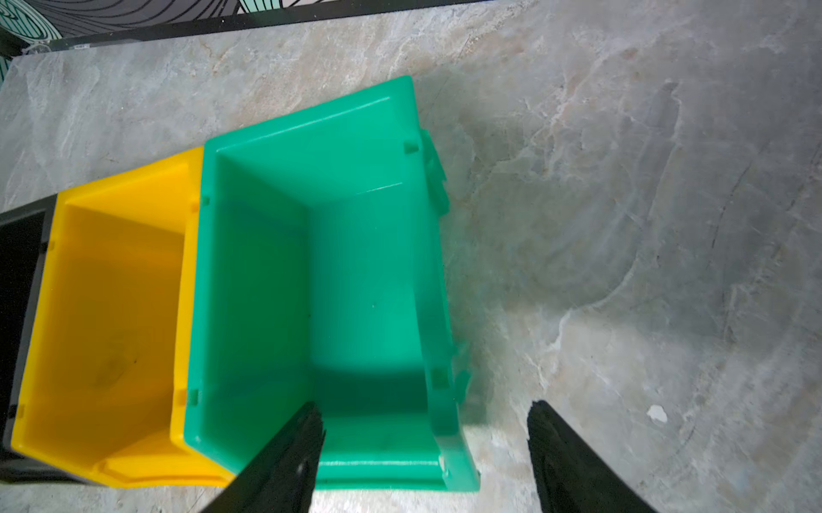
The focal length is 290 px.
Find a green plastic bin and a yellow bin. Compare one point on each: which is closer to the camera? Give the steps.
Green plastic bin: pixel (321, 307), depth ≈ 20.8 cm
Yellow bin: pixel (107, 362), depth ≈ 18.6 cm
Compare the depths: 18.6 < 20.8
Answer: yellow bin
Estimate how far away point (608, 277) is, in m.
0.167
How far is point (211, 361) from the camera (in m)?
0.134
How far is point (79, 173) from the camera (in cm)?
32.1
